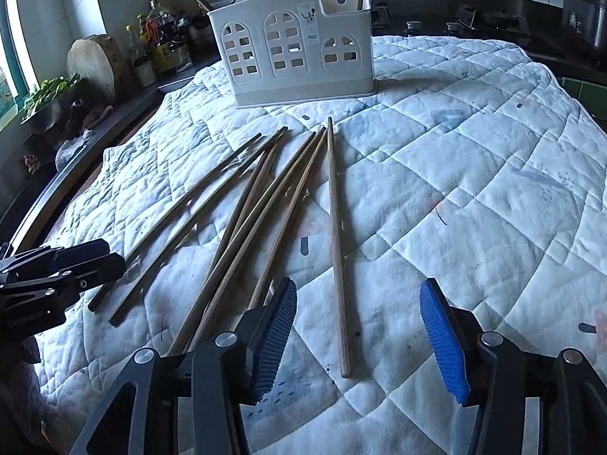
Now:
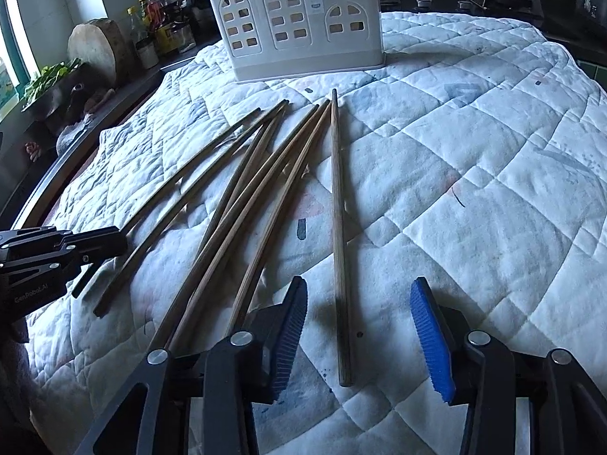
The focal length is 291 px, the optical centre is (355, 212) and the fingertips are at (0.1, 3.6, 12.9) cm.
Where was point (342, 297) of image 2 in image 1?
[342, 303]
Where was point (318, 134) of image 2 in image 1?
[316, 160]
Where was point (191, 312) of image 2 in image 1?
[208, 320]
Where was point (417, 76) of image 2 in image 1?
[406, 103]
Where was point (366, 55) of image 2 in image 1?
[358, 83]
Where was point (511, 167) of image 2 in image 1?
[490, 187]
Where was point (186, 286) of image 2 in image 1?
[202, 297]
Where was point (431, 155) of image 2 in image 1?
[417, 179]
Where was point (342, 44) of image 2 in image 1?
[336, 73]
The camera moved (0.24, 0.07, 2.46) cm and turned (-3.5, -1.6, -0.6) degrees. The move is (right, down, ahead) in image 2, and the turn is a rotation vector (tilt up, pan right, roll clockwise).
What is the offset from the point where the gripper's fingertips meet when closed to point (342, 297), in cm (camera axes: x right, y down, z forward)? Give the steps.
Same point in image 1: (342, 303)
Lens distortion: small
Without the rotation = (342, 303) rotated by (3.5, 1.6, 0.6) degrees = (349, 284)
Shift in y = 284 − 297 = -13 px
Pixels from centre = 284 − 212 = 72 px
Depth = (focal length × move down − pixels from centre × move ahead) ÷ shift = (291 × 0.07 − 72 × 2.46) ÷ (-13) = (20.37 − 177.12) ÷ (-13) = -156.75 ÷ (-13) = 12.1 cm
Right of the camera ≈ -0.5 cm
Down from the camera ≈ 3.7 cm
Offset = (right, down, depth) − fingertips = (-0.5, 3.7, 12.1) − (0.1, 3.6, 12.9) = (-0.6, 0.1, -0.8) cm
Between the fingers? yes
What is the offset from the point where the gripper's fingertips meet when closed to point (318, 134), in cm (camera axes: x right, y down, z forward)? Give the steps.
Same point in image 1: (316, 160)
Lens distortion: small
Without the rotation = (316, 160) rotated by (3.5, 1.6, 0.6) degrees = (324, 141)
Shift in y = 141 − 134 = 7 px, too small to triangulate
Estimated depth ≈ 21.6 cm
Right of the camera = (x − centre x) × depth ÷ focal length = (318 − 355) × 21.6 ÷ 291 = -2.7 cm
Down from the camera = (y − centre y) × depth ÷ focal length = (134 − 212) × 21.6 ÷ 291 = -5.8 cm
Offset = (right, down, depth) − fingertips = (-2.7, -5.8, 21.6) − (0.1, 3.6, 12.9) = (-2.8, -9.4, 8.7) cm
Between the fingers? no
